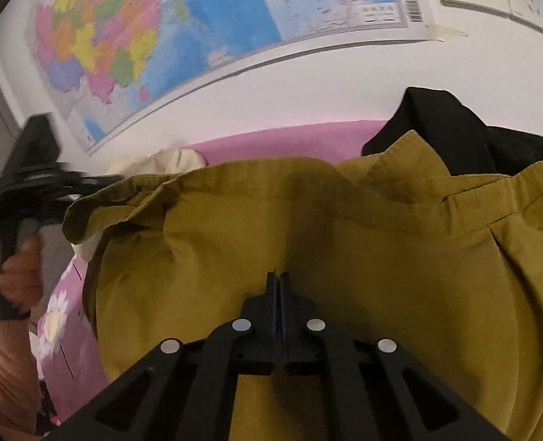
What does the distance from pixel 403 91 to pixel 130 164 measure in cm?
50.6

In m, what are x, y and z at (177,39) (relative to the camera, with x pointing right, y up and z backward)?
(-0.127, 0.244, -0.217)

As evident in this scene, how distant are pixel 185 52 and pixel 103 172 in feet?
1.794

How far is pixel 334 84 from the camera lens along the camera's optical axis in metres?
0.218

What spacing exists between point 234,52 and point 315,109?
0.125 metres

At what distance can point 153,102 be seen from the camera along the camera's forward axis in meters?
0.319

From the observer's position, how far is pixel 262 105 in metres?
0.274

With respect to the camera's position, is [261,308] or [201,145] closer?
[261,308]

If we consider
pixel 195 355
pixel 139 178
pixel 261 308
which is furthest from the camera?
pixel 139 178

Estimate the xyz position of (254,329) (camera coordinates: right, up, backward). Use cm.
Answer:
(-0.6, -4.0, -7.7)

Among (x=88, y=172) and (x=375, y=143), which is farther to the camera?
(x=88, y=172)

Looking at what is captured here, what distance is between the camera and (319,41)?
182 mm

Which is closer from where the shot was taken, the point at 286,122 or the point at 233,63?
the point at 233,63

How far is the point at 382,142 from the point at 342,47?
11.3 cm

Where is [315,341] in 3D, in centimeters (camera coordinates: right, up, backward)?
(1.5, -4.2, -7.1)

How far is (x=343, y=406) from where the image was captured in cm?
4.1

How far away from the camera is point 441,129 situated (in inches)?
5.64

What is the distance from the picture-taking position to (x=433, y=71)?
6.01 inches

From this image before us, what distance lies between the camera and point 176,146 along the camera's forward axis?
15.38 inches

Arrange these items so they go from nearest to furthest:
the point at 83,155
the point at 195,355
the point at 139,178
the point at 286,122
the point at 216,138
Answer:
1. the point at 195,355
2. the point at 139,178
3. the point at 286,122
4. the point at 216,138
5. the point at 83,155

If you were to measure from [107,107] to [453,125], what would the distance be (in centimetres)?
57.8

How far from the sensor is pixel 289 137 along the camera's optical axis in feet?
0.936

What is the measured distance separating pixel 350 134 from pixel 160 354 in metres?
0.272
